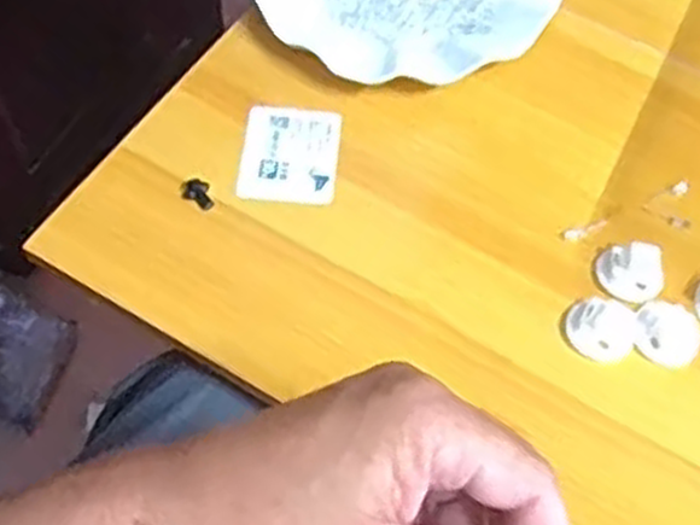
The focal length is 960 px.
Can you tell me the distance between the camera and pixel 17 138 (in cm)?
83.6

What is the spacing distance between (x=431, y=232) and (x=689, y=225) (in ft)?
0.447

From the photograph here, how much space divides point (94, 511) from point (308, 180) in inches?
10.26

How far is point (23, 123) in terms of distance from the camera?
83.5 centimetres

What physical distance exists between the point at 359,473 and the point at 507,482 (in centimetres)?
4.7

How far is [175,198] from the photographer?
491mm

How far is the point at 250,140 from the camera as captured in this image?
514 millimetres

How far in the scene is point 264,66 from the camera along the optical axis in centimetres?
52.7

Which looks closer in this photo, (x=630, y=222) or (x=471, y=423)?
(x=471, y=423)

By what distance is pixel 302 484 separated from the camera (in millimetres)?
272

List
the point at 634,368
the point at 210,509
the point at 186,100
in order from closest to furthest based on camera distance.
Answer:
the point at 210,509, the point at 634,368, the point at 186,100

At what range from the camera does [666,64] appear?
1.806 feet

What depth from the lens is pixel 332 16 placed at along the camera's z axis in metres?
0.545

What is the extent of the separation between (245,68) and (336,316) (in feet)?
0.505

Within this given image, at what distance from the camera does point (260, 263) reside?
480mm

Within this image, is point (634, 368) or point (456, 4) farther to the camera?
point (456, 4)

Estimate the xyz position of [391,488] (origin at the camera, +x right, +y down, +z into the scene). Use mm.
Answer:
(12, 65, 277)

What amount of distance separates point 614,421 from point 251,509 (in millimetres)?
235

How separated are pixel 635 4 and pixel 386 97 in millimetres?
173

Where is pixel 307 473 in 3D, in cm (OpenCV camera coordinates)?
(-1.2, 6.0, 27.3)

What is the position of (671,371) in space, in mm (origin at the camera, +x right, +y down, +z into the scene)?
(155, 52, 456)

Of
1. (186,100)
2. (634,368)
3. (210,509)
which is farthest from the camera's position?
(186,100)
